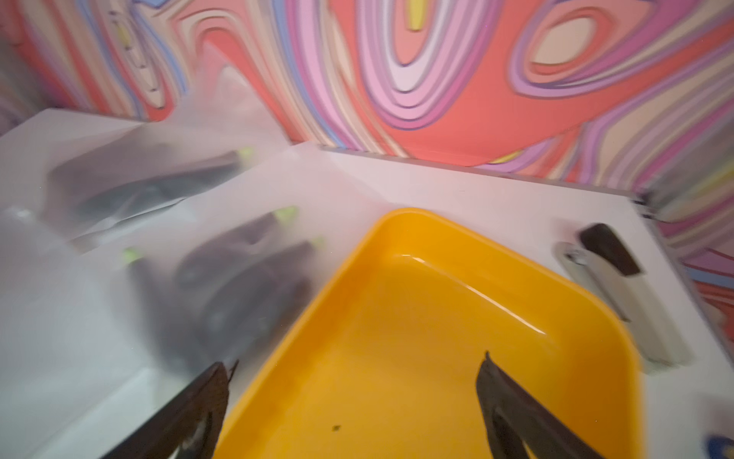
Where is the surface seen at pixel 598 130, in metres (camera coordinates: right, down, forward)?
(0.375, -0.141, 0.393)

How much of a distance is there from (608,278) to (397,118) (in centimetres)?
35.2

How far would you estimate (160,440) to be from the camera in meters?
0.063

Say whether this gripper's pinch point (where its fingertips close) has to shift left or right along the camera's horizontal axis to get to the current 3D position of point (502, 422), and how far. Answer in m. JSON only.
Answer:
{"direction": "right", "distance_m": 0.046}

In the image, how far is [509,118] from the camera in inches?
16.09

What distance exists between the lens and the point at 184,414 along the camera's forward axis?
0.235ft

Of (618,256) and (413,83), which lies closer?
(618,256)

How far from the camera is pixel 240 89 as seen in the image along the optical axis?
1.496 feet

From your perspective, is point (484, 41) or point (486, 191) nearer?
point (484, 41)

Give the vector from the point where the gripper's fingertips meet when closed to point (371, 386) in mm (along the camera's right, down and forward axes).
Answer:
(17, 96, 163)

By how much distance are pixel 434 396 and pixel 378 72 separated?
0.412m

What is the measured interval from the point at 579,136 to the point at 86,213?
71.7 centimetres

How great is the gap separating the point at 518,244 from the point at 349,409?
0.300 meters

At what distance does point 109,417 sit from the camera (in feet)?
0.779

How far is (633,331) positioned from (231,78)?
0.648 metres

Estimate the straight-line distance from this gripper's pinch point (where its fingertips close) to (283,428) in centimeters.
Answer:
18.3

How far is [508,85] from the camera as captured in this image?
1.239 feet

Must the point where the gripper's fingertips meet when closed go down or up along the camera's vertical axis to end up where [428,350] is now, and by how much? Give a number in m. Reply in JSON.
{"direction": "down", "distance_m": 0.071}

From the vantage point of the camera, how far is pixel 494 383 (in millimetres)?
84

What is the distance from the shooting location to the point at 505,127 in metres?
0.420

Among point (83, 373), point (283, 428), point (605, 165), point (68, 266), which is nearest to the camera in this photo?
point (283, 428)

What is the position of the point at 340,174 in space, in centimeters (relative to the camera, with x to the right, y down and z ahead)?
(-2.5, -8.5, 43.7)

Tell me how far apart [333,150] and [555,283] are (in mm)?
391

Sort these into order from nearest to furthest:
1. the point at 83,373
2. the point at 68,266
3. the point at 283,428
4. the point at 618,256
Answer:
1. the point at 283,428
2. the point at 83,373
3. the point at 618,256
4. the point at 68,266

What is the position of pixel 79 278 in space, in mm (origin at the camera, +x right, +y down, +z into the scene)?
(-337, 57, 314)

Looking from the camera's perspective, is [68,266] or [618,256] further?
[68,266]

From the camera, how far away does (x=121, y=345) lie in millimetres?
273
